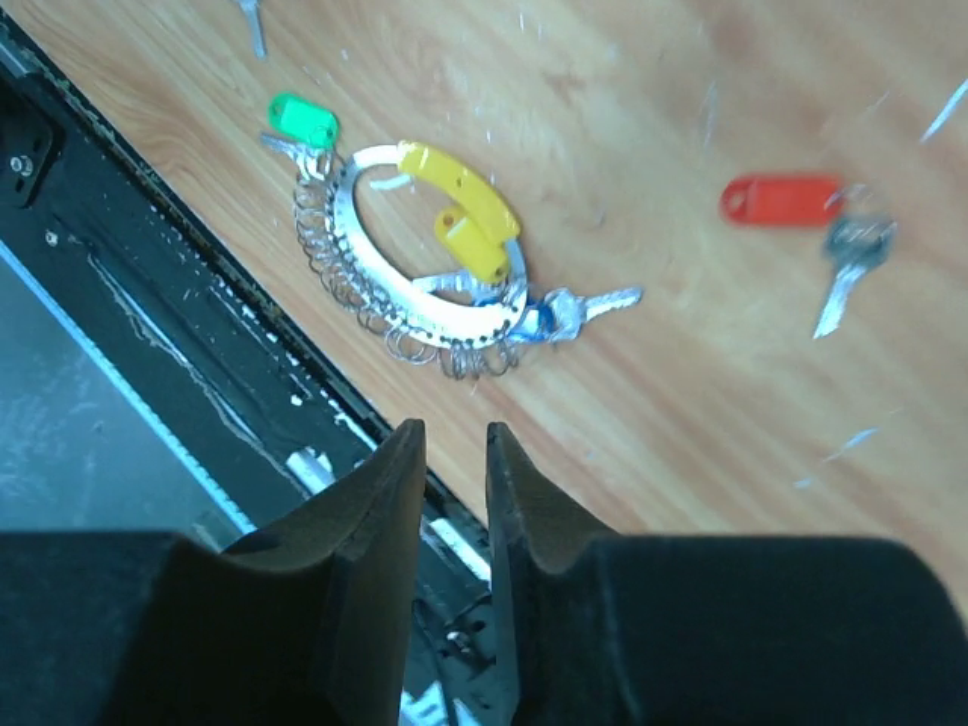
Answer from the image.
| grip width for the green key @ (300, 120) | 2.1cm |
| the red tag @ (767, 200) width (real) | 2.2cm |
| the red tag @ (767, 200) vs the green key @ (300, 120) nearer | the red tag |
